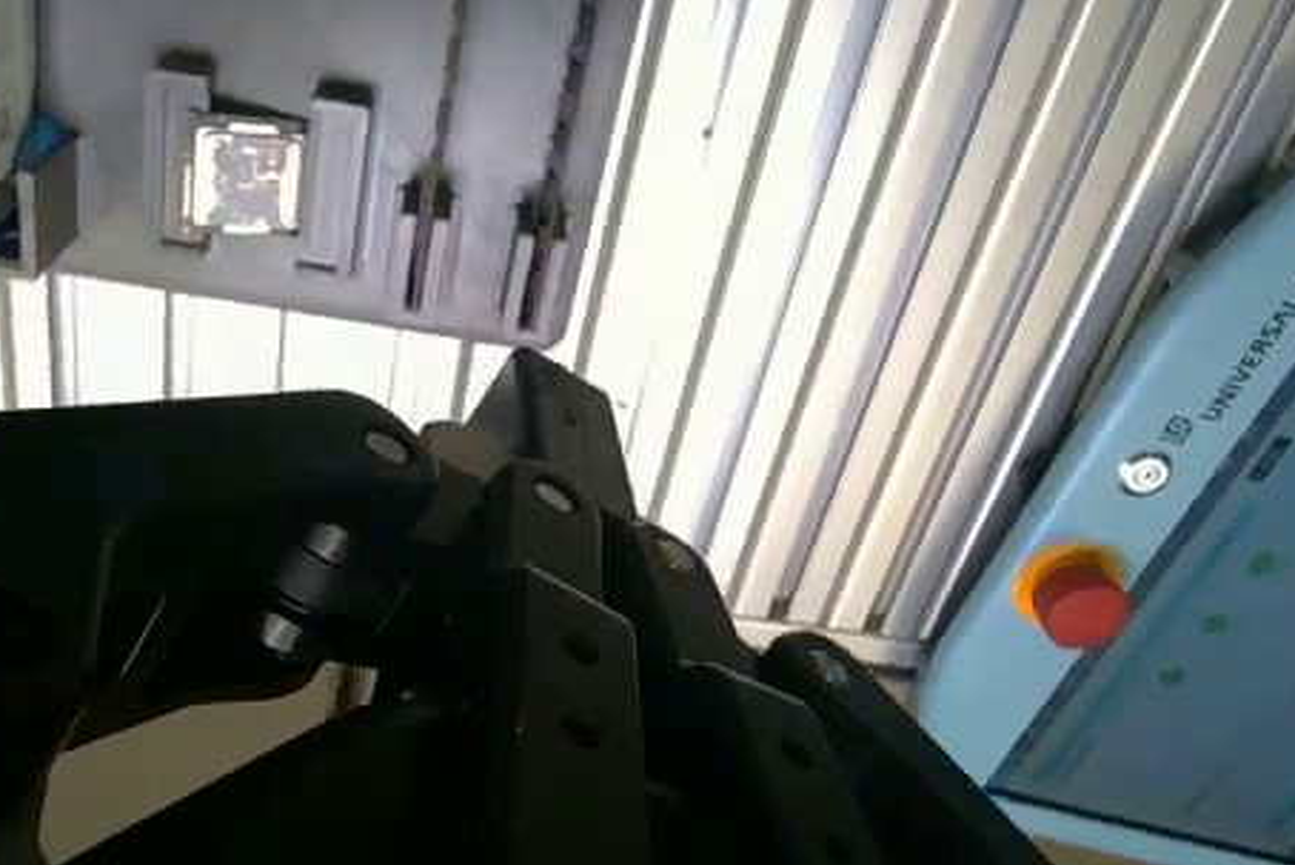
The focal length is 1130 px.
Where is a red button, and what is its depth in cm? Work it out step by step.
Pixel: (1082, 603)
Endpoints: (1081, 560), (1081, 646)
Apparent span = 646 - 560 = 86 px
Actual span ~ 3.0 cm
Distance = focal length * actual span / apparent span = 1130 * 3.0 / 86 = 39.4 cm
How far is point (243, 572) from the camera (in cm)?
10.1
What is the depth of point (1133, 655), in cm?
42.2
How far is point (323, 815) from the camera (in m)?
0.075
